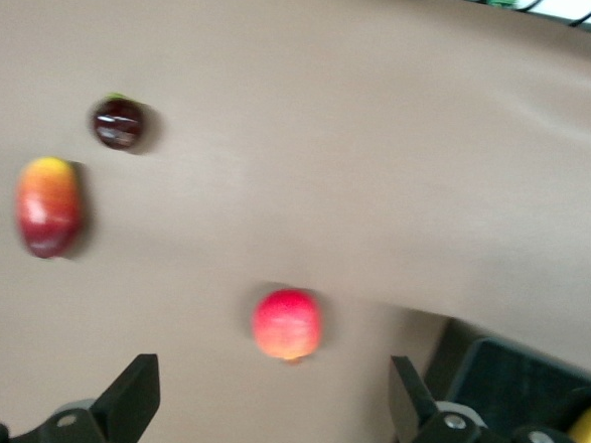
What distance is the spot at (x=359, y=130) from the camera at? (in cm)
~46.6 cm
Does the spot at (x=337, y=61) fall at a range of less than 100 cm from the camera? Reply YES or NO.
YES
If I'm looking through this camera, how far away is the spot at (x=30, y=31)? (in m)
~0.494 m
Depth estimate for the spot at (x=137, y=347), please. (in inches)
~19.8 in
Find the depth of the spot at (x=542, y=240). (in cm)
~45.3 cm
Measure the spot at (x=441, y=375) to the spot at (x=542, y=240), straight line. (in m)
~0.199 m
